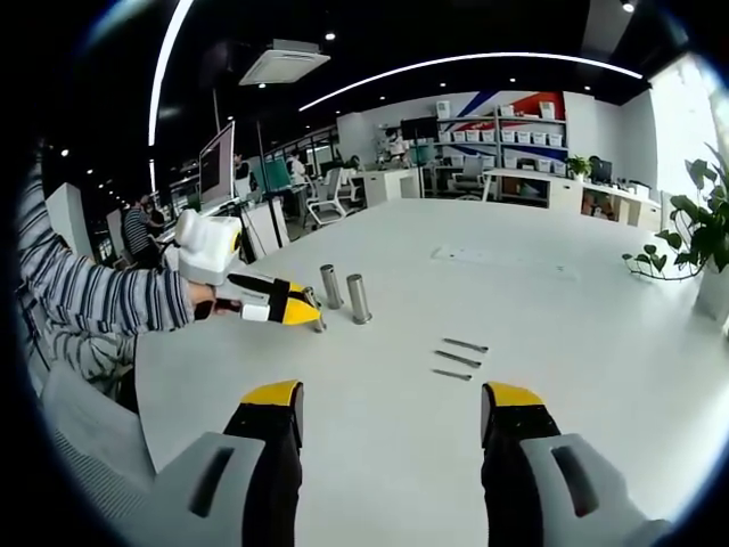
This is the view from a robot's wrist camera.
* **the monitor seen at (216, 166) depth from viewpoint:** 587 mm
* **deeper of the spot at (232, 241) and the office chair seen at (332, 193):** the office chair seen at (332, 193)
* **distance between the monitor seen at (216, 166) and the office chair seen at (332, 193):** 1951 mm
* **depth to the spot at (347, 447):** 164 mm
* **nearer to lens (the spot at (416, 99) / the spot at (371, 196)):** the spot at (371, 196)
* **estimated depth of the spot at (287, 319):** 259 mm
